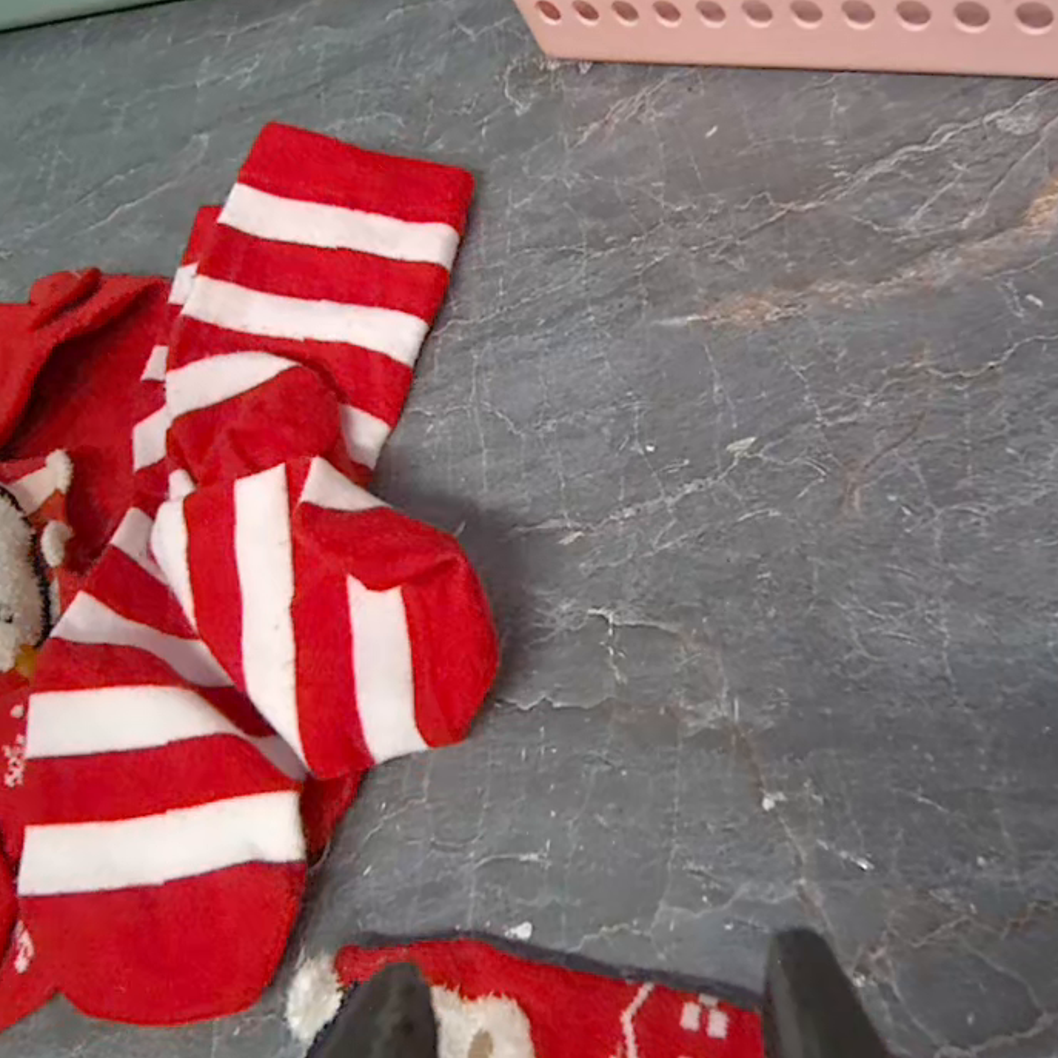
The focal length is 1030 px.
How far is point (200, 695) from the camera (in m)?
0.254
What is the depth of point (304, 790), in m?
0.243
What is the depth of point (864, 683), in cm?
21.4
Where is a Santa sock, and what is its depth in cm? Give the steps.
Location: (273, 646)
Opposite edges: (142, 1021), (444, 168)
Size in pixels = sqrt((444 - 142)**2 + (1021 - 168)**2) = 905 px
Actual size ~ 23.5 cm
Distance = focal length * actual size / size in pixels = 1030 * 23.5 / 905 = 26.7 cm
